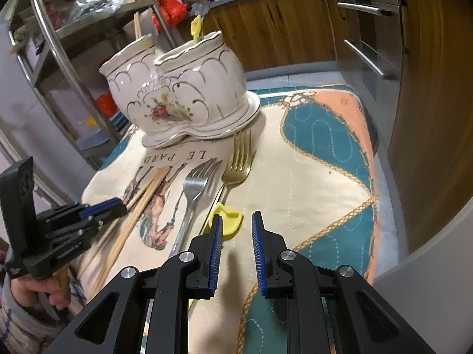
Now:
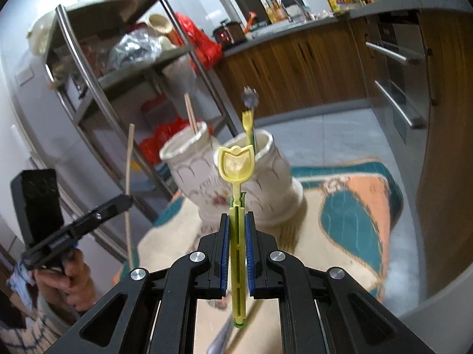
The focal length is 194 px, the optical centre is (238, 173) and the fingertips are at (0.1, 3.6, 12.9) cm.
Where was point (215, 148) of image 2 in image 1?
[157, 54]
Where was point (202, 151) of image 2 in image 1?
[143, 55]
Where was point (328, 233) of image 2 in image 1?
[295, 143]
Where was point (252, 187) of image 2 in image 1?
[192, 78]
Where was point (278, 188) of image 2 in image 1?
[227, 83]
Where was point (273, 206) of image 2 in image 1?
[221, 106]
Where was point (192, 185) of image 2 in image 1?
[129, 94]
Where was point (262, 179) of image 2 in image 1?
[207, 70]
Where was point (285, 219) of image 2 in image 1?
[239, 127]
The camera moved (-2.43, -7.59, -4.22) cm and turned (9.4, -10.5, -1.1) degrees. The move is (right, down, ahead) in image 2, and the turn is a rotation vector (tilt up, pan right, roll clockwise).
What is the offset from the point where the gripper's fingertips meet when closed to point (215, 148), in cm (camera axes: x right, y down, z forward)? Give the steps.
In image 1: (157, 54)
Lens distortion: too large to triangulate
Depth by eye: about 25.9 cm
Right of the camera = (x - centre x) * depth / focal length = (215 - 238) * 25.9 / 194 = -3.1 cm
Down from the camera = (y - centre y) * depth / focal length = (148 - 173) * 25.9 / 194 = -3.3 cm
From the fingertips = (right, down, depth) - fingertips = (-3.1, -3.3, 25.9) - (0.1, 3.6, 12.9) = (-3.2, -6.9, 13.0) cm
Between the fingers? no
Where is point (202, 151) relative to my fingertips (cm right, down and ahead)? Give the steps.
In image 1: (143, 55)
Lens distortion: too large to triangulate
Depth by eye: about 24.7 cm
Right of the camera = (x - centre x) * depth / focal length = (202 - 238) * 24.7 / 194 = -4.6 cm
Down from the camera = (y - centre y) * depth / focal length = (151 - 173) * 24.7 / 194 = -2.8 cm
From the fingertips = (right, down, depth) - fingertips = (-4.6, -2.8, 24.7) - (0.1, 3.6, 12.9) = (-4.7, -6.4, 11.8) cm
Between the fingers? no
